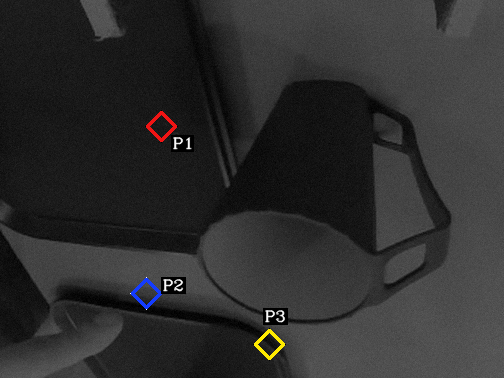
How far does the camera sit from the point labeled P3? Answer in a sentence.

The distance between the lens and the point labeled P3 is 492 mm.

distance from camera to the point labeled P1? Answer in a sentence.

Relative to the camera, the point labeled P1 sits at a depth of 352 mm.

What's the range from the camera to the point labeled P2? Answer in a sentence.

Along the camera's viewing axis, the point labeled P2 is 506 mm out.

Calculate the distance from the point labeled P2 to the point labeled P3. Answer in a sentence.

Taking depth into account, the point labeled P2 and the point labeled P3 are 125 mm apart.

